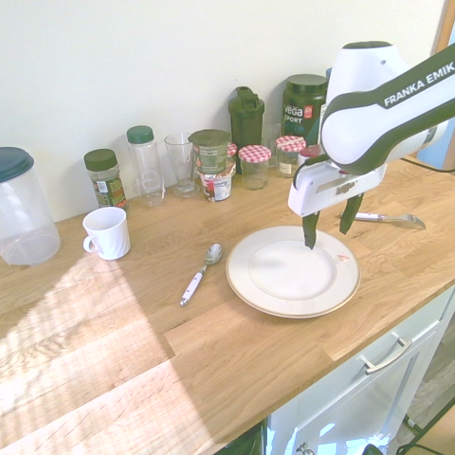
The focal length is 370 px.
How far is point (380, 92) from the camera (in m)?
0.399
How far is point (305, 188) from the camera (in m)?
0.582
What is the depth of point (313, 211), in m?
0.637
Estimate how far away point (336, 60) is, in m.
0.526
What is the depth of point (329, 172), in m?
0.593
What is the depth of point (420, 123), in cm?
37.7
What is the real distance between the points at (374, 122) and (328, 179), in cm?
19.6
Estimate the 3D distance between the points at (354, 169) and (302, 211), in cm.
16.6
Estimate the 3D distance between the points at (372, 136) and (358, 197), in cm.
28.6
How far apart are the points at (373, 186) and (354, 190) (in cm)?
5.1
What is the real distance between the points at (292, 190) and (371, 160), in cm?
18.6
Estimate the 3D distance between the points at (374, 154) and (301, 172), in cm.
16.6
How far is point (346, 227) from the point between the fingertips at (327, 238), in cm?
4.4
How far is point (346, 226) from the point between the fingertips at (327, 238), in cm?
4.4
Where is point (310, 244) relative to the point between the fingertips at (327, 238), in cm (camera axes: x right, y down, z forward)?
-3.8, 1.0, -3.2
